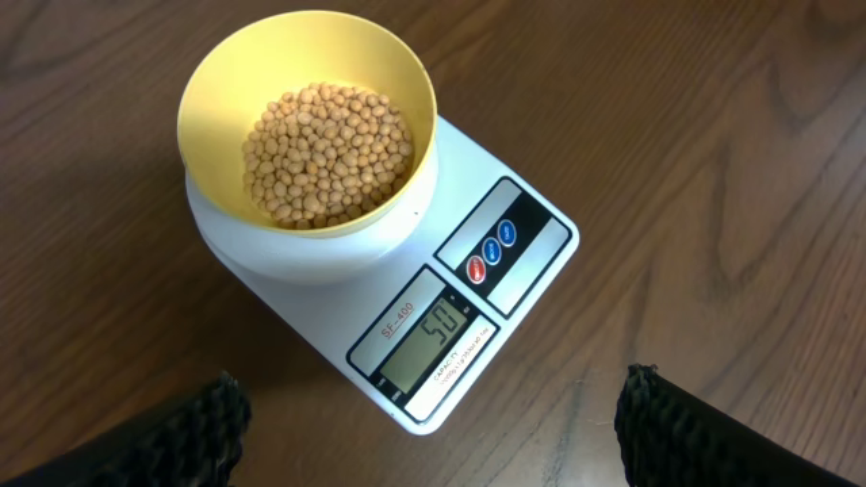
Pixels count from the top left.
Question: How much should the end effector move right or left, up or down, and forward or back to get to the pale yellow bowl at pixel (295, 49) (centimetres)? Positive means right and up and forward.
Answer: -7.5, 6.3, 18.5

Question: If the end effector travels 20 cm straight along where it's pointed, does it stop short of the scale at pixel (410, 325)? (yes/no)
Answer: No

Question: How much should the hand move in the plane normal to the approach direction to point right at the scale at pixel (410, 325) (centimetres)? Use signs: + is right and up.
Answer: -1.4, -7.3

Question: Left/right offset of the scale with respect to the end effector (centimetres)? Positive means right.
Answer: -1.4

